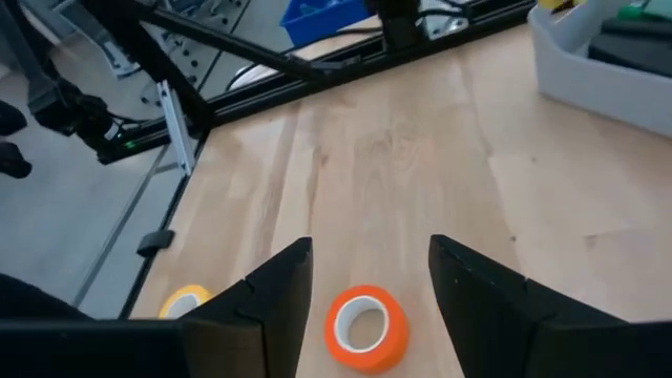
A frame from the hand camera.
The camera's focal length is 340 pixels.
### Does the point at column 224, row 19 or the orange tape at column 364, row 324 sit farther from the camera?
the point at column 224, row 19

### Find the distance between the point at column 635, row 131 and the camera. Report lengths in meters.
0.283 meters

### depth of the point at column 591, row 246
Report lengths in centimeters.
24.4 centimeters

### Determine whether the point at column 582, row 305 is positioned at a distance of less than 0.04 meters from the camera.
nope

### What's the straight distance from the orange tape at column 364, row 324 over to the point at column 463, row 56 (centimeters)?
36.2 centimeters

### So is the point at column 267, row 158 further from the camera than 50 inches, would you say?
nope

